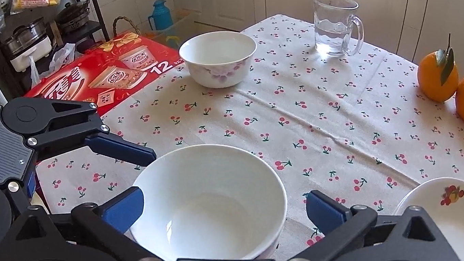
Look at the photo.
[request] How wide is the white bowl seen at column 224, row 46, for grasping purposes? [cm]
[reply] 8.6 centimeters
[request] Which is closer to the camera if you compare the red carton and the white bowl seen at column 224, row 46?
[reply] the white bowl
